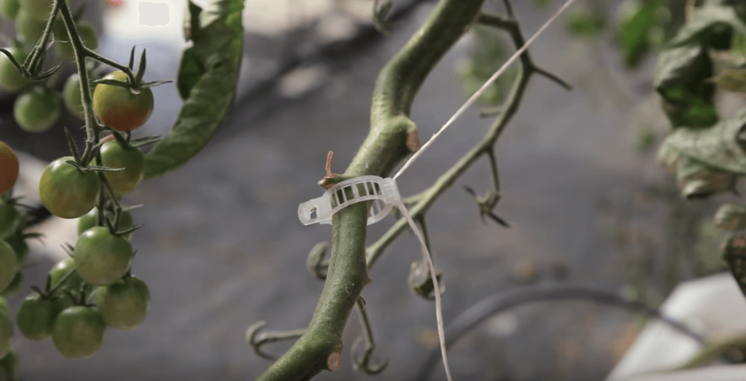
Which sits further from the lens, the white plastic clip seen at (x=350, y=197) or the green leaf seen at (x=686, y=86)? green leaf
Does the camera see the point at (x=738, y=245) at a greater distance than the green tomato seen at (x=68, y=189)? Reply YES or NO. YES
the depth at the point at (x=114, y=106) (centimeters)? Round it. 33
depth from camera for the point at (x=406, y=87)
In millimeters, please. 391
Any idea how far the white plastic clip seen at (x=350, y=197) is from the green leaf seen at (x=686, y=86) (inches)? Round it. 11
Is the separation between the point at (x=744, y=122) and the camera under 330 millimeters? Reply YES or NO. NO
